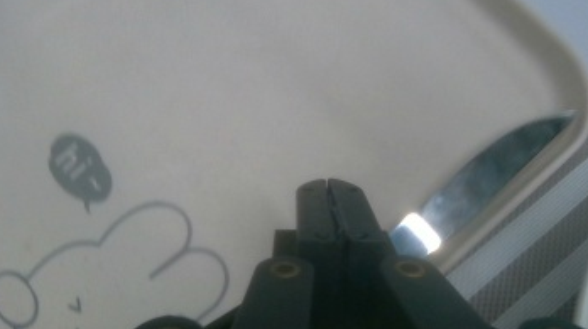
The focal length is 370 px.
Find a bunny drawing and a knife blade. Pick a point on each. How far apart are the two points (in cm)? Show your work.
Bunny drawing: at (107, 260), depth: about 13.7 cm
Knife blade: at (484, 171), depth: about 14.6 cm
Offset in the image plane: about 15.0 cm
Depth offset = 14.6 - 13.7 = 0.9 cm
Total distance = sqrt(offset in the image plane^2 + depth offset^2) = sqrt(15.0^2 + 0.9^2) = 15.0 cm
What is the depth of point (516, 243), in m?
0.142
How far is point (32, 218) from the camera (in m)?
0.140
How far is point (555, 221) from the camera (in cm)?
14.5
